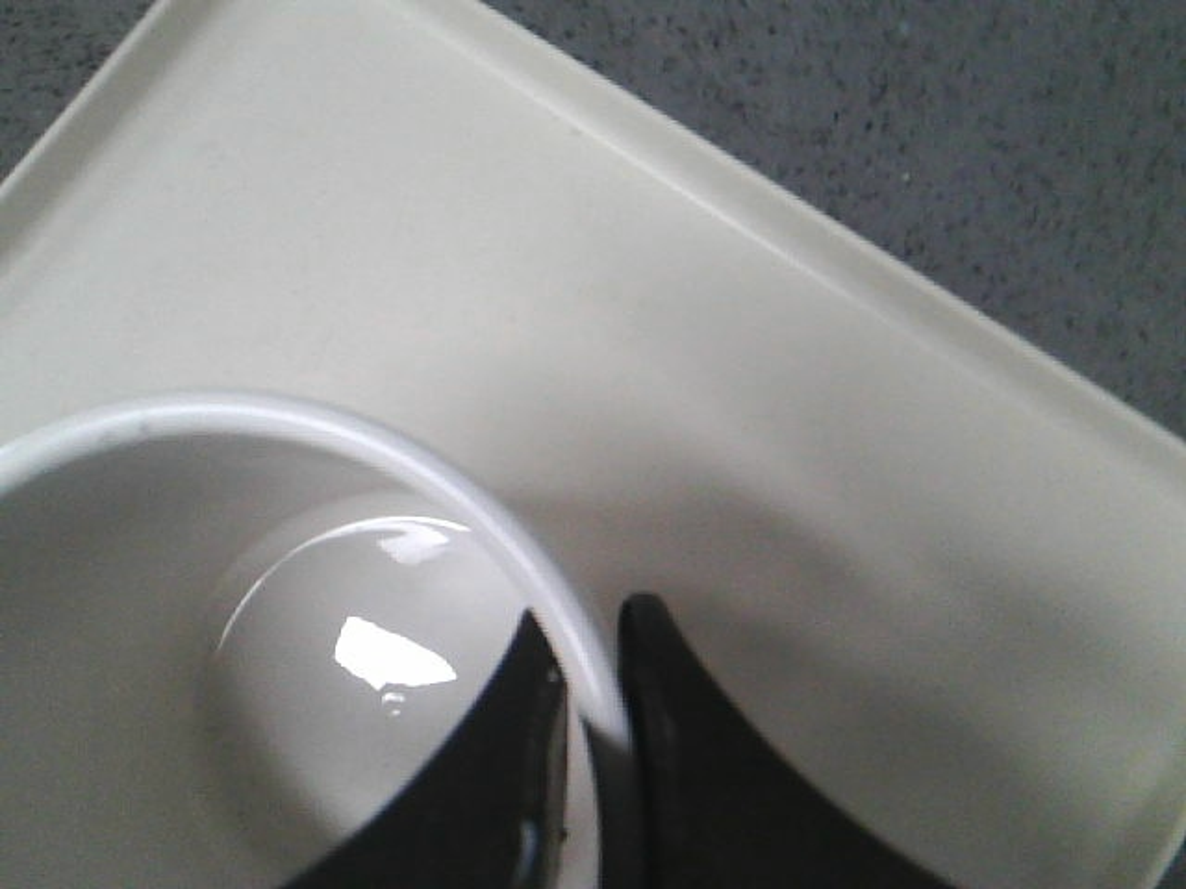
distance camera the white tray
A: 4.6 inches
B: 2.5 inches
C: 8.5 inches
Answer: C: 8.5 inches
